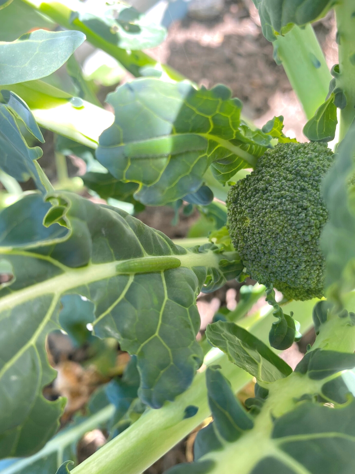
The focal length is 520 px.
Of the surface at (17, 336) and the green broccoli floret @ (282, 218), the one nearer the lens is the surface at (17, 336).
From the green plant foliage @ (175, 138) to the green broccoli floret @ (282, 218) it is 55 millimeters.
Of the surface at (352, 79) and the surface at (298, 389), the one farther from the camera is the surface at (352, 79).
Measured from the camera, the green plant foliage @ (175, 138) is 206 millimeters away.
The distance separating the surface at (303, 239) and the surface at (298, 389) is roughly 61 millimeters.
